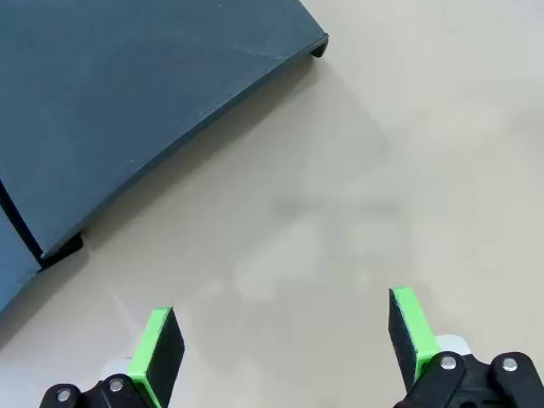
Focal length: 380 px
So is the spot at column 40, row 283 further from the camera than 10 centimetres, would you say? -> Yes
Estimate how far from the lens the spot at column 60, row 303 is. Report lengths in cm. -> It's roughly 27.4 centimetres from the lens.
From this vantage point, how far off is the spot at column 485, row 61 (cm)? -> About 23.2 centimetres.
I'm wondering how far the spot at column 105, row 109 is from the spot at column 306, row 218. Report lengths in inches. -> Around 5.5 inches, point to point.
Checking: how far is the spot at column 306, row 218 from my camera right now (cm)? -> The depth is 24.6 centimetres.
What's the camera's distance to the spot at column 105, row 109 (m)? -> Depth: 0.200 metres.
